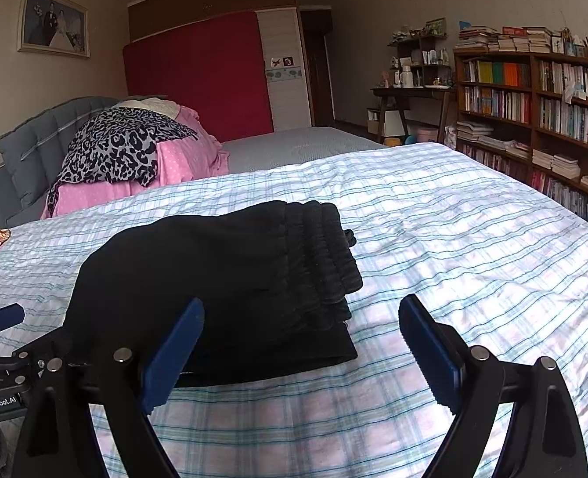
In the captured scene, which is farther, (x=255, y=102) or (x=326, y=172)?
(x=255, y=102)

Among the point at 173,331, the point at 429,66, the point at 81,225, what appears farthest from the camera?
the point at 429,66

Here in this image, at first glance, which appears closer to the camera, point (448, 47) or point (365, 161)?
point (365, 161)

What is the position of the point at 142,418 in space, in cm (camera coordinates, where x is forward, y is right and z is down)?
(4.6, -3.6, 4.3)

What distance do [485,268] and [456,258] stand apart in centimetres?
3.6

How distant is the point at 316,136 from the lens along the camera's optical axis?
6.644 ft

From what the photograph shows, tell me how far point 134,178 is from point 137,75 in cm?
297.1

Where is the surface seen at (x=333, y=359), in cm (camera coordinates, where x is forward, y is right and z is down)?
(18.1, 2.8, 8.7)

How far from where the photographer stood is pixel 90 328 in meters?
0.18

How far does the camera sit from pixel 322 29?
4306 millimetres

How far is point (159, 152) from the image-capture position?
864 millimetres

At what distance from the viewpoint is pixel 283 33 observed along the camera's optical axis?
9.540 feet

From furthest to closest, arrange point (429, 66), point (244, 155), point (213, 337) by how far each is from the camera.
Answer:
point (429, 66), point (244, 155), point (213, 337)

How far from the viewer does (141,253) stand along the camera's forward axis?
24.6 cm

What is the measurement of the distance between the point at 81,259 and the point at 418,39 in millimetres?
3207

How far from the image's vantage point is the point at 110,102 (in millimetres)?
1878

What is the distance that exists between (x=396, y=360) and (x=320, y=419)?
6.9 centimetres

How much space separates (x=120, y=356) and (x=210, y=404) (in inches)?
5.03

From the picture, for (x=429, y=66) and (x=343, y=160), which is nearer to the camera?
(x=343, y=160)

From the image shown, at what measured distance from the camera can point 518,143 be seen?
1380mm

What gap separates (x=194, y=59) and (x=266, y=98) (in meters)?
1.09

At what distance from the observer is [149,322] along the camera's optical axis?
0.585ft

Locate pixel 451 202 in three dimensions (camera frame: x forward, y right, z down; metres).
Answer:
(0.359, 0.240, -0.053)
